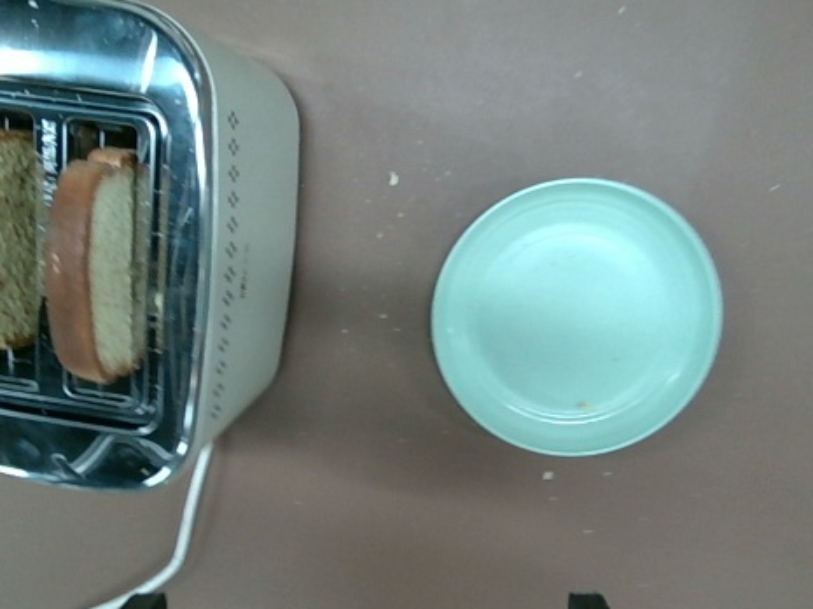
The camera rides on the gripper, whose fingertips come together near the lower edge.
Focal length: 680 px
Sideways adjustment for the toaster at pixel <79, 67>?
Roughly 14.3 cm left.
Compute the left/right, up/down and forward/back components of the move to the plate at pixel <576, 308>, in the hand frame.
Looks like 12.8 cm right, 6.4 cm up and 33.4 cm forward.
How far in front of the end effector tip, along its axis, is the toaster at pixel <79, 67>?
15.9 cm ahead.
